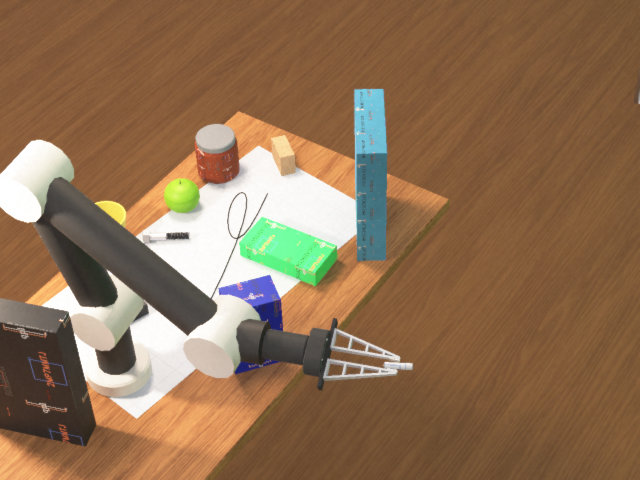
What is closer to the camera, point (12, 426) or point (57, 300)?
point (12, 426)

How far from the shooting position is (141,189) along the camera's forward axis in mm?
3934

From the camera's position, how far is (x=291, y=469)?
3178 mm

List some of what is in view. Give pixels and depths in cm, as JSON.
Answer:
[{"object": "box", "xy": [370, 174], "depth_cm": 236.1}]

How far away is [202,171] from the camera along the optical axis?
2678 millimetres

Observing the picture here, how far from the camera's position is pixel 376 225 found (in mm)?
2453

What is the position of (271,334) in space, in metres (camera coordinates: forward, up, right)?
(2.001, -0.149, -0.076)

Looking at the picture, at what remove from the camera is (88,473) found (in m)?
2.177

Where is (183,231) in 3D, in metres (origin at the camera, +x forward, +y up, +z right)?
(2.594, 0.017, -0.278)

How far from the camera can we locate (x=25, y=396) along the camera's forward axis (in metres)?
2.156

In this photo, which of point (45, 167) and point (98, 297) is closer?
point (45, 167)

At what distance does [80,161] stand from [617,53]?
1.853 metres

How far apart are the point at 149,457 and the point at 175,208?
0.595 m

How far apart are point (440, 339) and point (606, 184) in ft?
2.700

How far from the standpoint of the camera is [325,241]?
8.225 ft

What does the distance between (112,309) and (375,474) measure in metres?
1.196

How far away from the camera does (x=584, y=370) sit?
337.8 cm

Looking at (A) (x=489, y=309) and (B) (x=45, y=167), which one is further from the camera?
(A) (x=489, y=309)
